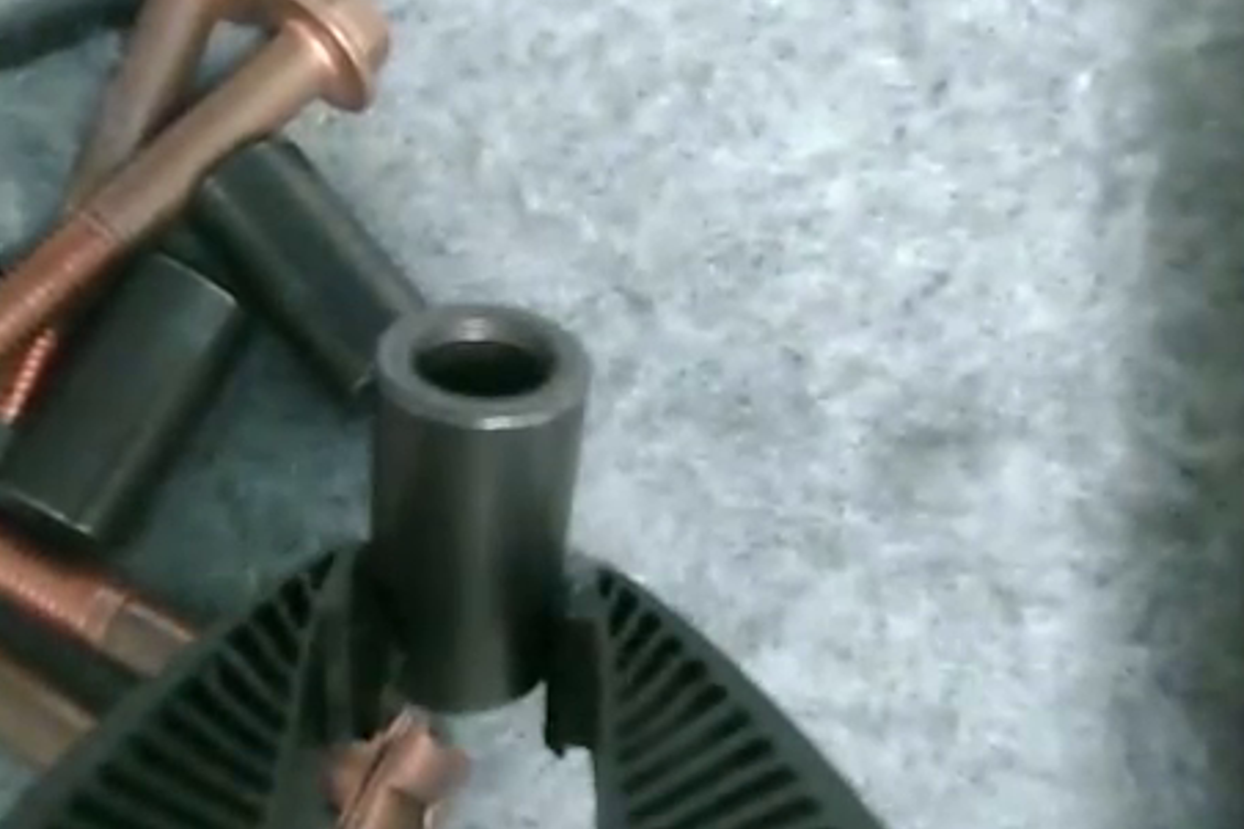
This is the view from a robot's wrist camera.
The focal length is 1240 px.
Input: Work out how long the dark sleeve at (477, 477) is.
A. 1.6 in
B. 2.7 in
Output: A
Input: Could a parallel gripper set to 1.4 in close around the dark sleeve at (477, 477)?
A. Yes
B. No
Output: A
